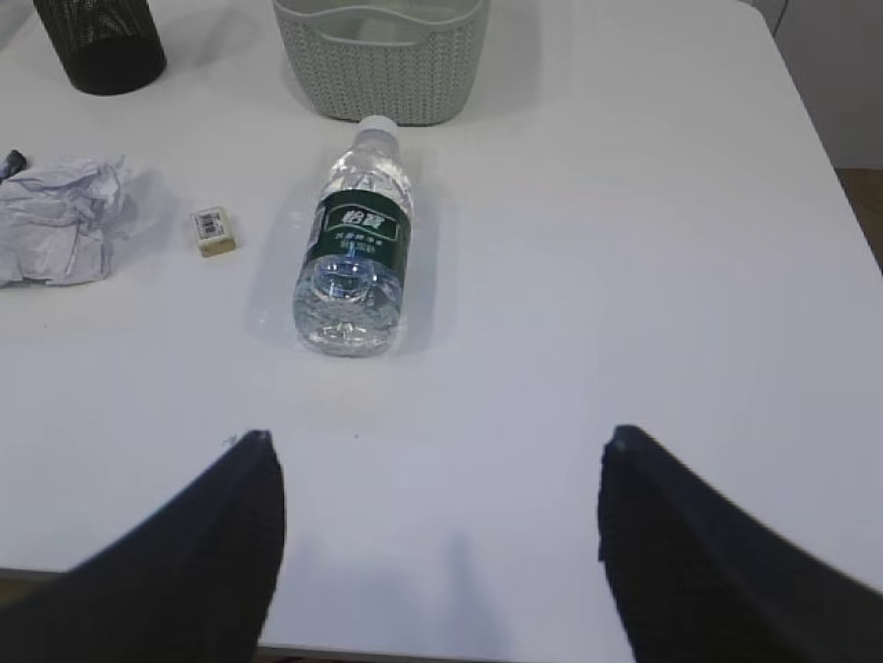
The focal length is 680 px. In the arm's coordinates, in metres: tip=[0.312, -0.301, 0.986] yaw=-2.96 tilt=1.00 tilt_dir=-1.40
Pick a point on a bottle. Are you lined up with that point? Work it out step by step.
Bottle: pixel (351, 282)
Where the gripper would land, going straight down: (427, 629)
Offset right in the picture: about -0.040 m
Offset up in the picture: about 0.164 m
Picture right, in the arm's axes = (cos(yaw), sin(yaw)) = (cos(-2.96), sin(-2.96)) = (-0.984, -0.181)
Picture up, in the arm's axes = (-sin(yaw), cos(yaw)) = (0.181, -0.984)
Move = offset right * picture right + offset up * picture up = -0.040 * (-0.984, -0.181) + 0.164 * (0.181, -0.984) = (0.069, -0.154) m
Target = tip + move = (0.312, -0.301) + (0.069, -0.154) = (0.381, -0.455) m
Distance to move = sqrt(0.069^2 + (-0.154)^2) = 0.169 m
Lined up (within 0.02 m)? 0.169 >= 0.02, so no
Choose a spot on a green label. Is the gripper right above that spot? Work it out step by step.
Green label: pixel (360, 224)
Where the gripper would land, going straight down: (427, 629)
Offset right in the picture: about -0.037 m
Offset up in the picture: about 0.203 m
Picture right, in the arm's axes = (cos(yaw), sin(yaw)) = (cos(-2.96), sin(-2.96)) = (-0.984, -0.181)
Picture up, in the arm's axes = (-sin(yaw), cos(yaw)) = (0.181, -0.984)
Move = offset right * picture right + offset up * picture up = -0.037 * (-0.984, -0.181) + 0.203 * (0.181, -0.984) = (0.073, -0.193) m
Target = tip + move = (0.312, -0.301) + (0.073, -0.193) = (0.385, -0.494) m
Distance to move = sqrt(0.073^2 + (-0.193)^2) = 0.206 m
Lined up (within 0.02 m)? 0.206 >= 0.02, so no
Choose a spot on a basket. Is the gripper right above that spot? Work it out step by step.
Basket: pixel (393, 58)
Where the gripper would land, going straight down: (427, 629)
Offset right in the picture: about -0.021 m
Offset up in the picture: about 0.357 m
Picture right, in the arm's axes = (cos(yaw), sin(yaw)) = (cos(-2.96), sin(-2.96)) = (-0.984, -0.181)
Picture up, in the arm's axes = (-sin(yaw), cos(yaw)) = (0.181, -0.984)
Move = offset right * picture right + offset up * picture up = -0.021 * (-0.984, -0.181) + 0.357 * (0.181, -0.984) = (0.085, -0.347) m
Target = tip + move = (0.312, -0.301) + (0.085, -0.347) = (0.397, -0.648) m
Distance to move = sqrt(0.085^2 + (-0.347)^2) = 0.357 m
Lined up (within 0.02 m)? 0.357 >= 0.02, so no
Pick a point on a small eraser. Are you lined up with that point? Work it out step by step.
Small eraser: pixel (213, 228)
Where the gripper would land, going straight down: (427, 629)
Offset right in the picture: about -0.139 m
Offset up in the picture: about 0.242 m
Picture right, in the arm's axes = (cos(yaw), sin(yaw)) = (cos(-2.96), sin(-2.96)) = (-0.984, -0.181)
Picture up, in the arm's axes = (-sin(yaw), cos(yaw)) = (0.181, -0.984)
Move = offset right * picture right + offset up * picture up = -0.139 * (-0.984, -0.181) + 0.242 * (0.181, -0.984) = (0.181, -0.213) m
Target = tip + move = (0.312, -0.301) + (0.181, -0.213) = (0.493, -0.514) m
Distance to move = sqrt(0.181^2 + (-0.213)^2) = 0.280 m
Lined up (within 0.02 m)? 0.280 >= 0.02, so no
